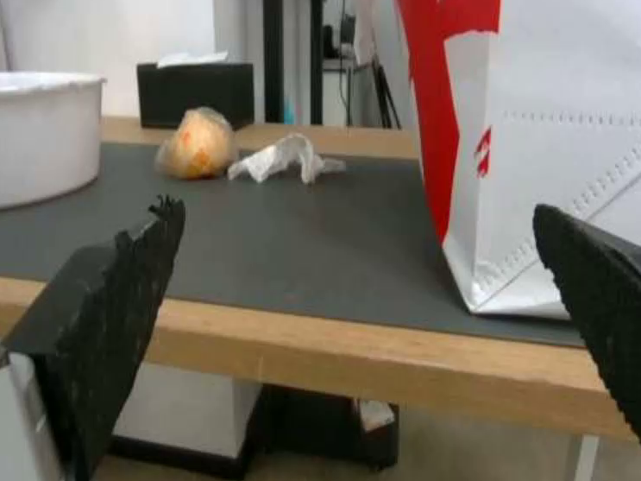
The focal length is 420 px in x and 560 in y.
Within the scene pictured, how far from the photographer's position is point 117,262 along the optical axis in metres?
0.09

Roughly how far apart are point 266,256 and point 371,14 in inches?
6.83

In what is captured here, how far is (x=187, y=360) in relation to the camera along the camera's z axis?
0.889 ft

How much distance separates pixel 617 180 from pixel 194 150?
1.381 feet

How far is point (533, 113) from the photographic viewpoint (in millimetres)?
235

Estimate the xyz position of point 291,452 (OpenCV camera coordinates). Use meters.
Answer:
(-0.085, 0.461, 1.250)

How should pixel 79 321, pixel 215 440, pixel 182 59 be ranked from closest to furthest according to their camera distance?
pixel 79 321, pixel 182 59, pixel 215 440

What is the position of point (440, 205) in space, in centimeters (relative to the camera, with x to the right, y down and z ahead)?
(8.5, -1.9, 29.7)

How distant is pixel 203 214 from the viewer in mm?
419

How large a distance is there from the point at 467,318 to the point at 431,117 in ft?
0.35

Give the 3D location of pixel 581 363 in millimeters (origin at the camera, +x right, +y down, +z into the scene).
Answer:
(142, 50, 227)

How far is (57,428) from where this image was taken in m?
0.07

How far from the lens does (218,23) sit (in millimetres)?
912

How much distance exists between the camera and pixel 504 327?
0.833 ft

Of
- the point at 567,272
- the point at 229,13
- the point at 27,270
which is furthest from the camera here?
the point at 229,13

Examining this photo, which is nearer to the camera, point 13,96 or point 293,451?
point 13,96

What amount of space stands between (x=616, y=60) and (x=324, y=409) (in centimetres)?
126.4

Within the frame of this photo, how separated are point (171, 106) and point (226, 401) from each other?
63.9cm

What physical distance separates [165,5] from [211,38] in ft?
0.38

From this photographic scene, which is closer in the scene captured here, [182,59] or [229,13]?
[182,59]

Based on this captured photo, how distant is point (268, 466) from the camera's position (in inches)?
47.68

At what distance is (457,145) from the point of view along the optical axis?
0.880 ft

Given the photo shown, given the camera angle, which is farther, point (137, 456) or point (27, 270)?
point (137, 456)
